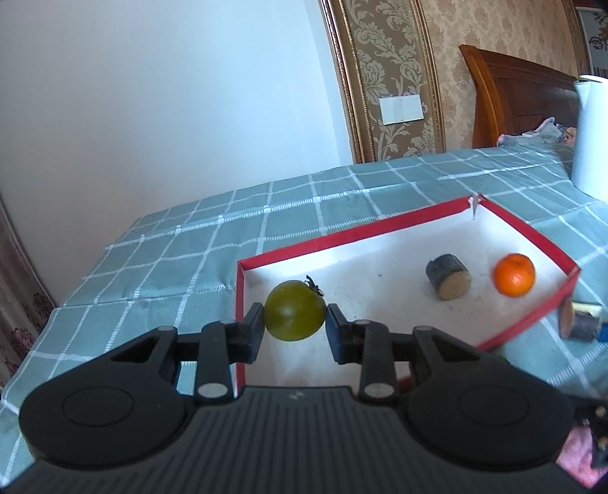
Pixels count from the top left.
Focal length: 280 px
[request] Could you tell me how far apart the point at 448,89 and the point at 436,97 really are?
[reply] Approx. 0.140 m.
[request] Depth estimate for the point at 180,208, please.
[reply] Approx. 0.650 m.
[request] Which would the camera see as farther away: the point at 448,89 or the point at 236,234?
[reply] The point at 448,89.
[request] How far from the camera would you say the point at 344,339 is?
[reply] Approx. 0.100 m.
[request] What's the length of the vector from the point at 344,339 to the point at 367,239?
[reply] Approx. 0.229 m.
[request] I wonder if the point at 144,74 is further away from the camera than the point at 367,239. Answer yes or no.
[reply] Yes.
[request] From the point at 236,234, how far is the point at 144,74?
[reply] Approx. 0.625 m.
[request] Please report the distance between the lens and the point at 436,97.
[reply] Approx. 0.839 m.
